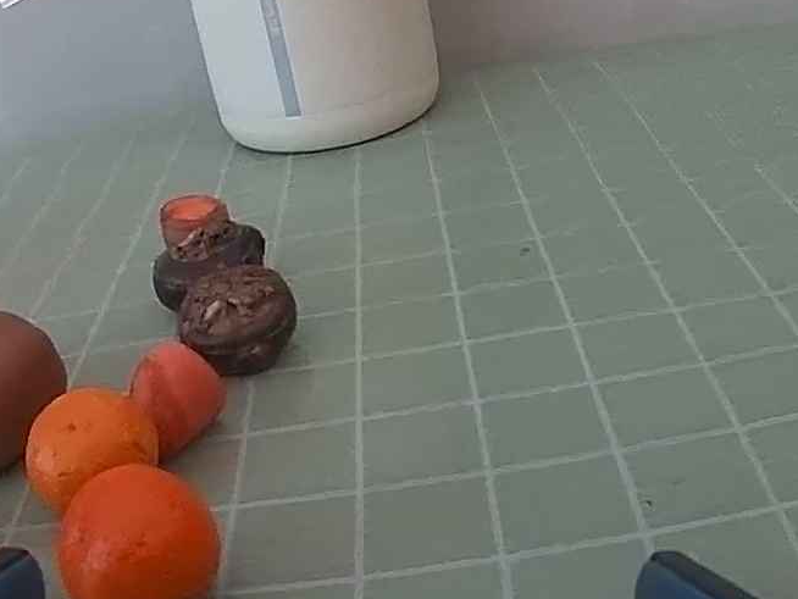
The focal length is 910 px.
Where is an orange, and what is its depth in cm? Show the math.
Location: (136, 537)
Endpoints: (63, 520), (213, 580)
Size in pixels = √((213 - 63)² + (580 - 520)²) = 162 px
True size ≈ 3.9 cm
Depth = focal length · true size / size in pixels = 910 · 3.9 / 162 = 21.9 cm
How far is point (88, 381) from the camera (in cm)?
32.8
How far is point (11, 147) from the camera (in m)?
0.611
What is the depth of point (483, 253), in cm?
35.2
